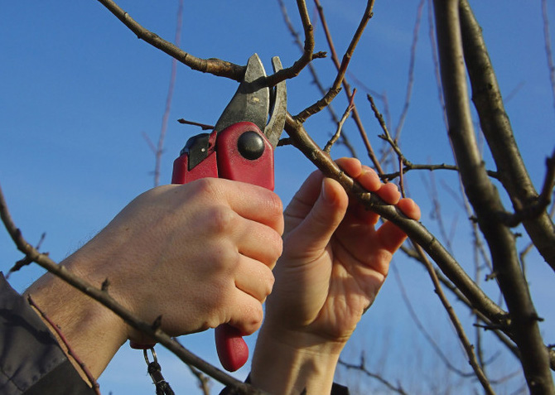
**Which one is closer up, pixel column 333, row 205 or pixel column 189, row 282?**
Should be pixel column 189, row 282.

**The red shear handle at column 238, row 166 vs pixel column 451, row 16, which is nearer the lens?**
Pixel column 451, row 16, by the look of it.

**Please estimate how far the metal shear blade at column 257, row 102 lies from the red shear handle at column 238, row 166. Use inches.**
1.9 in or so.

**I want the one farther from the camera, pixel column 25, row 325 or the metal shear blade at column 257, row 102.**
The metal shear blade at column 257, row 102 is further.

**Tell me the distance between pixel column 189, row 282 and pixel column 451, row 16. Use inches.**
Looks like 7.7 in.

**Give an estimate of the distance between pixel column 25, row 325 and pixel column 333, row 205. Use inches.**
Roughly 9.3 in in a straight line.

